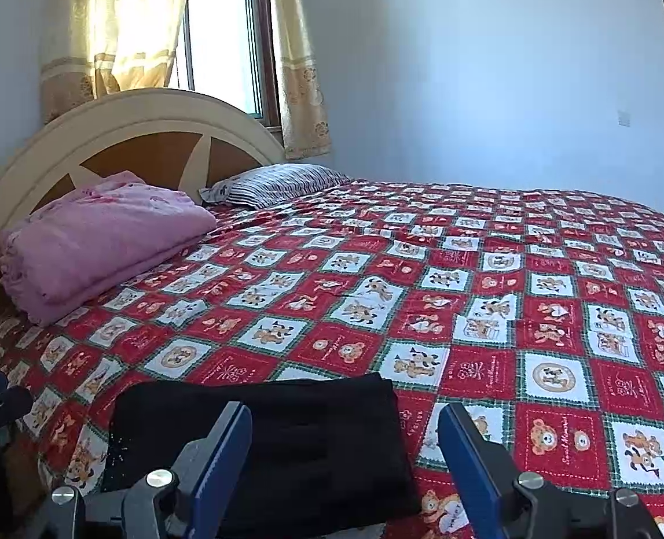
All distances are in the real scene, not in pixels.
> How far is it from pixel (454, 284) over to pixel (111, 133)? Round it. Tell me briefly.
Pixel (454, 284) and pixel (111, 133) are 46 in apart.
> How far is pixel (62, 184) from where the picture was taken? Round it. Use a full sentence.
From the viewpoint of this photo, pixel (62, 184) is 34 in away.
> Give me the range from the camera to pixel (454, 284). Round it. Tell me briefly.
Looking through the camera, pixel (454, 284) is about 23 in away.
